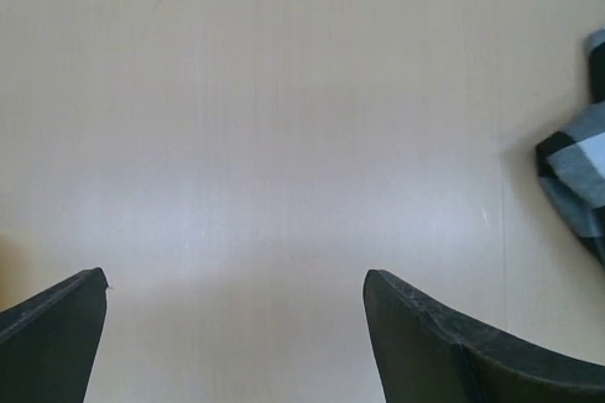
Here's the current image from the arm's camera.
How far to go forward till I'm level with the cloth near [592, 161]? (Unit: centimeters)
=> 11.3 cm
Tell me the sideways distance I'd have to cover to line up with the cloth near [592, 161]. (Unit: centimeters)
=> 19.4 cm to the right
